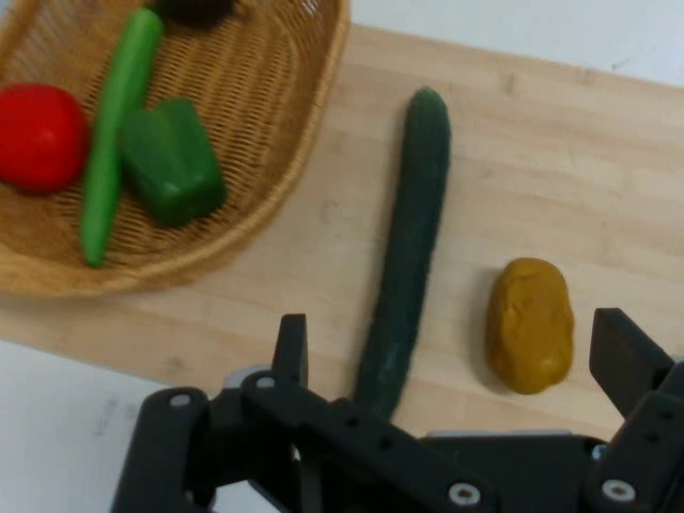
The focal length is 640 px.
> Is the wooden board nearer to the camera than the yellow-brown potato, or the other way round? Tell me briefly.
The yellow-brown potato, I think.
> What's the real length of the yellow-brown potato, longest dimension? [centimeters] Answer in a sentence.
It comes to about 9.0 cm.
> narrower than 7 cm, the yellow-brown potato? Write 1 for yes and 0 for no.
1
> Report the depth value at the cucumber at (425,150). [centimeters] Tell me briefly.
49.0 cm, roughly.
